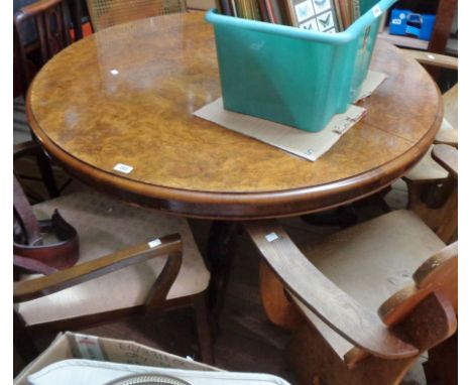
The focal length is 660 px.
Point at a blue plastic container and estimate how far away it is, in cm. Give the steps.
Location: (411, 23)
Edge pixels: (390, 20), (433, 27)
Apparent size = √((433 − 390)² + (27 − 20)²) = 44 px
Real size ≈ 20.5 cm
Depth = focal length × real size ÷ apparent size = 660 × 20.5 ÷ 44 = 307.5 cm
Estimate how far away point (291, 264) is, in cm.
164.9
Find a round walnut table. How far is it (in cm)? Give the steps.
Location: (205, 155)
Edge pixels: (26, 104), (420, 158)
Apparent size = √((420 − 26)² + (158 − 104)²) = 398 px
Real size ≈ 109.3 cm
Depth = focal length × real size ÷ apparent size = 660 × 109.3 ÷ 398 = 181.3 cm
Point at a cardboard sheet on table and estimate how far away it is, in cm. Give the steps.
Location: (290, 133)
Edge pixels: (196, 115), (363, 115)
Apparent size = 363 − 196 = 167 px
Real size ≈ 45.7 cm
Depth = focal length × real size ÷ apparent size = 660 × 45.7 ÷ 167 = 180.6 cm
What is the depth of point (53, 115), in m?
1.89
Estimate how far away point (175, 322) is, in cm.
239.2
